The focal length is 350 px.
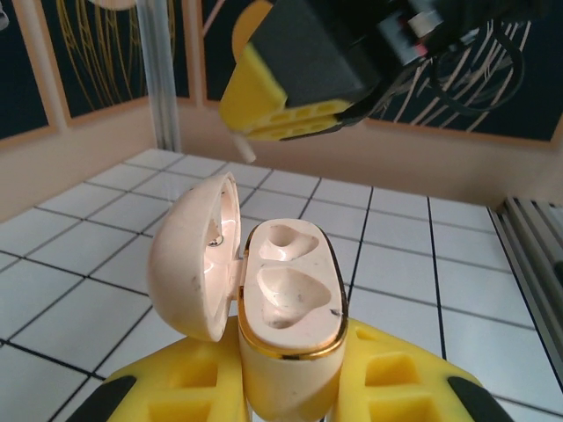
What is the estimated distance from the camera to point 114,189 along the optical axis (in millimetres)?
607

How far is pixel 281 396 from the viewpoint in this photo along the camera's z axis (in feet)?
0.214

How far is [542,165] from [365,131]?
316 mm

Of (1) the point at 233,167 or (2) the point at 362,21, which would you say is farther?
(1) the point at 233,167

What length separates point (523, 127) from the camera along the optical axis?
0.595 meters

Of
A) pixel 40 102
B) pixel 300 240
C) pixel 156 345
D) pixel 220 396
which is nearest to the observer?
pixel 220 396

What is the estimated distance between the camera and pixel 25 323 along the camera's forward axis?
34.7 cm

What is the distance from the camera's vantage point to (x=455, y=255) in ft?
1.584

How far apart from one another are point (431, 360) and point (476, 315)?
0.379 m

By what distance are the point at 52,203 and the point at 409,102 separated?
0.639 meters

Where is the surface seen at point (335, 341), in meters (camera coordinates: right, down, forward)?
(0.010, 0.023, 0.063)

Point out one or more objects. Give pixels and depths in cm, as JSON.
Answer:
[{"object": "charging case", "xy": [291, 303], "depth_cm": 7.6}]

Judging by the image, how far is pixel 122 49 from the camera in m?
0.659

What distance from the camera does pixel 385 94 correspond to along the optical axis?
0.180 meters

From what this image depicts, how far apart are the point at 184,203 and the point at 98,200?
0.570 metres

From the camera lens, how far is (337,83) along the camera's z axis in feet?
0.515

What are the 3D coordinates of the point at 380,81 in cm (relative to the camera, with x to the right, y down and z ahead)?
(4.8, -6.3, 16.6)

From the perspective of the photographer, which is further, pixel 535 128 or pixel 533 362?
pixel 535 128
